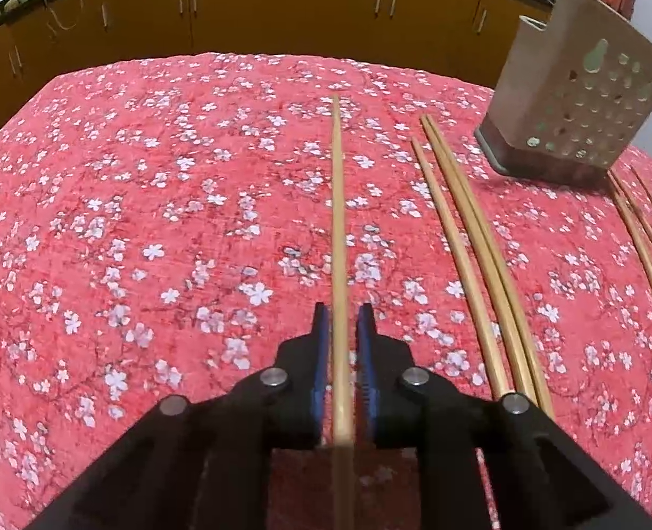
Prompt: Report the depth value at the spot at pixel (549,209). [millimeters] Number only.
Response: 189

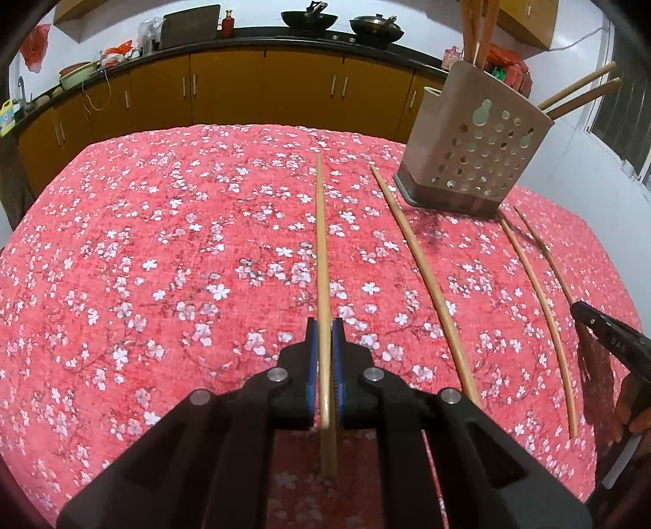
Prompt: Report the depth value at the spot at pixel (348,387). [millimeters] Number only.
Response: 75

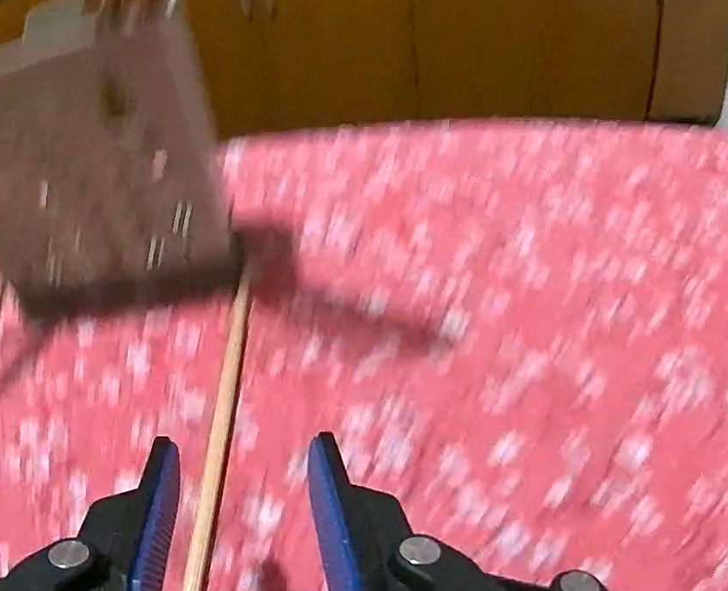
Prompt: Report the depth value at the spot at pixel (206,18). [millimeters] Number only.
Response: 1161

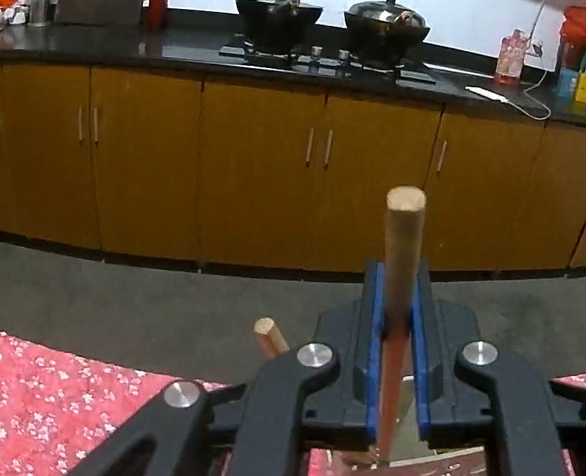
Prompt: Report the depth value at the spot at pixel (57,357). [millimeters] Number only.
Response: 412

